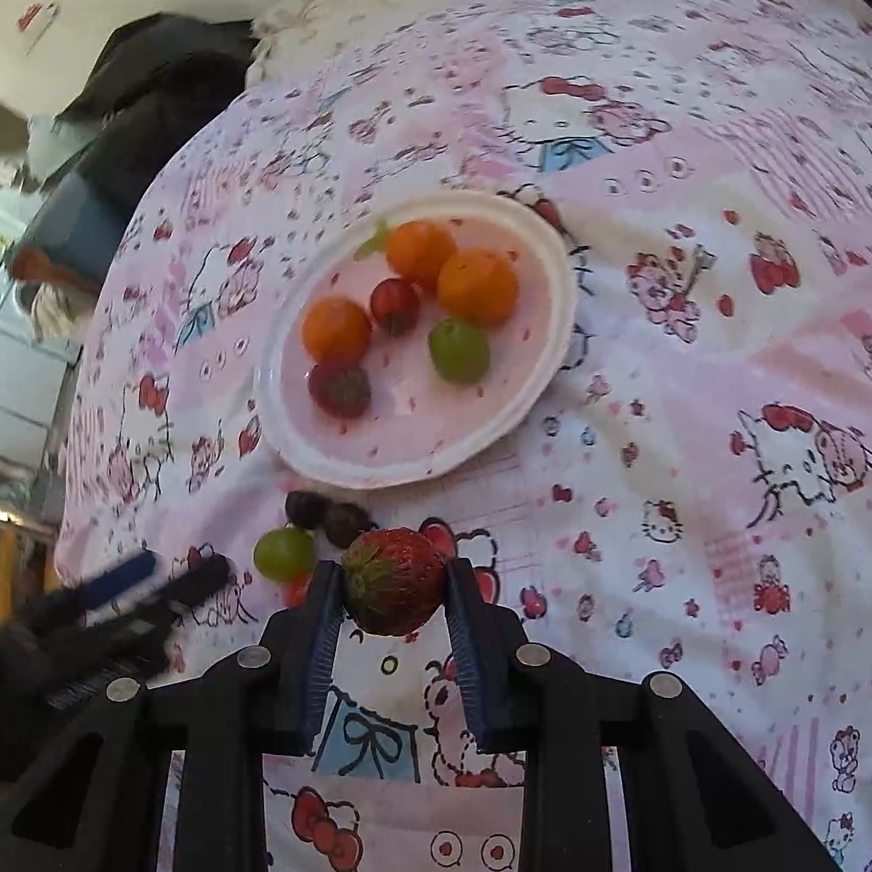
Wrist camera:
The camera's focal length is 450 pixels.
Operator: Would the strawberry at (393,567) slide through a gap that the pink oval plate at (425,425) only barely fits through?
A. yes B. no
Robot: A
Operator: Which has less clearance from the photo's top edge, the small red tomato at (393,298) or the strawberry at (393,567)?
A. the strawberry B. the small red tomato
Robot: B
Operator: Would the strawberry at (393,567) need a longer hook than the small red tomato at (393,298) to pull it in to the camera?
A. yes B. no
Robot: B
